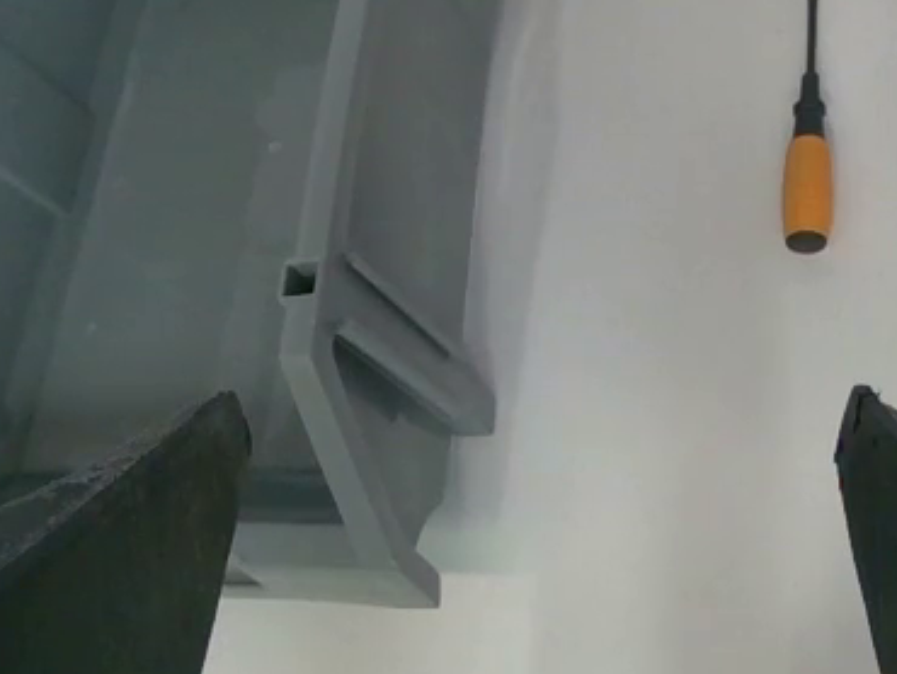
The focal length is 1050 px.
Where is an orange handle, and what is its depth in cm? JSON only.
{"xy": [810, 170], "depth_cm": 48.0}
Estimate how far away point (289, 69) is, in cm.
62.3
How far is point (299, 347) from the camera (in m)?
0.348
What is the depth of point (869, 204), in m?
0.484
